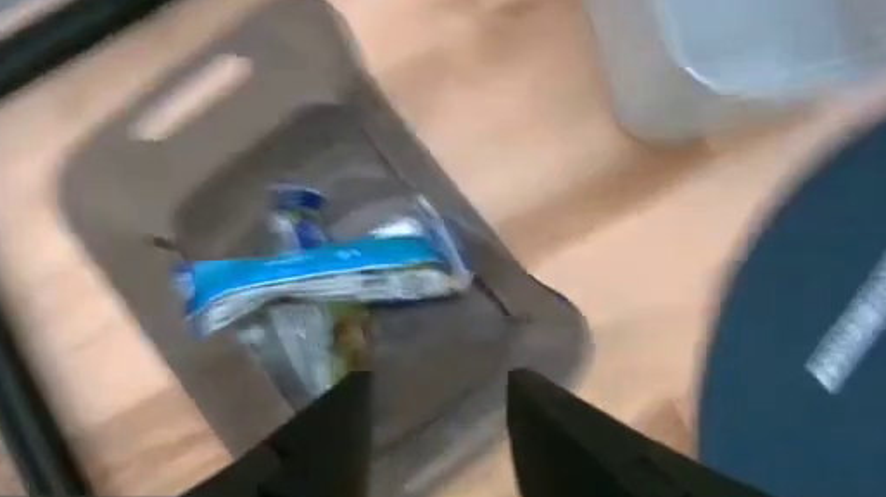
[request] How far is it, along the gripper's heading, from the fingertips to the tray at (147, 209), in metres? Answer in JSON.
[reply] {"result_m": 0.179}
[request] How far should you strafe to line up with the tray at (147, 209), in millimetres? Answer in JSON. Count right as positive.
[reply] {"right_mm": -133}
